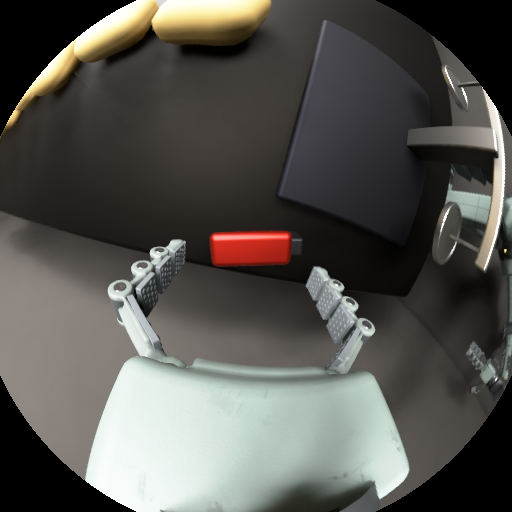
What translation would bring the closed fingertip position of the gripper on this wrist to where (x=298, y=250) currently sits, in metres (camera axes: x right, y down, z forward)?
(0.050, -0.014, 0.025)

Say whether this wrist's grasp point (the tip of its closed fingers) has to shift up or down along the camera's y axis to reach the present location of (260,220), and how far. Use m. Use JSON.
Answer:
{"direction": "up", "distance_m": 0.054}

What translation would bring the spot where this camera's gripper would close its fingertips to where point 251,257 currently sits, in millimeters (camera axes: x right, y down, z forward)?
(1, -7, 17)

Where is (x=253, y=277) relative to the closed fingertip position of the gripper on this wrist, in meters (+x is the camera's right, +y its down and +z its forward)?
(-0.006, 0.087, 0.605)

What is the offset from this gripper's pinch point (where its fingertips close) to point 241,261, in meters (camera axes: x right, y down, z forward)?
(-0.009, -0.003, 0.018)

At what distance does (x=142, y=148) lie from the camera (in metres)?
0.157

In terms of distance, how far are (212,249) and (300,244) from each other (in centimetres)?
8.9

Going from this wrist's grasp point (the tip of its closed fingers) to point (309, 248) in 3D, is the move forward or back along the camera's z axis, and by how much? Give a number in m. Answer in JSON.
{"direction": "forward", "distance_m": 0.086}

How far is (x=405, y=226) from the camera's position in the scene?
212mm

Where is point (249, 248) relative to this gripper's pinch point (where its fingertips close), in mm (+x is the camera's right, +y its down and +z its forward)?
(-1, -15, 13)

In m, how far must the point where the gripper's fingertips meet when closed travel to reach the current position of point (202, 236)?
0.100

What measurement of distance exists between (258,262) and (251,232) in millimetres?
31

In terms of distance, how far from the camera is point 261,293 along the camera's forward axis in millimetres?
657

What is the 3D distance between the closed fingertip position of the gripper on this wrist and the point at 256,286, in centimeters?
55.7

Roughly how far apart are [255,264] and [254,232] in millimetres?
32

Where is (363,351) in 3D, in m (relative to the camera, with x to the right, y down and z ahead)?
(0.378, 0.336, 0.449)

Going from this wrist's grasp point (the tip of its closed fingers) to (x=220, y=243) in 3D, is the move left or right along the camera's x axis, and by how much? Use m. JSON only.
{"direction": "left", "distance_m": 0.028}

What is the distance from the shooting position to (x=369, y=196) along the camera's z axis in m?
0.190

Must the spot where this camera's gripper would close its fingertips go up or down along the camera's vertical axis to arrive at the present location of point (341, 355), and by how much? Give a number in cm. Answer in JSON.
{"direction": "down", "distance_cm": 3.8}

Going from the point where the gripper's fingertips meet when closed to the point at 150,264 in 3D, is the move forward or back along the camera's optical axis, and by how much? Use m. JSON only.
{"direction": "back", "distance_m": 0.057}
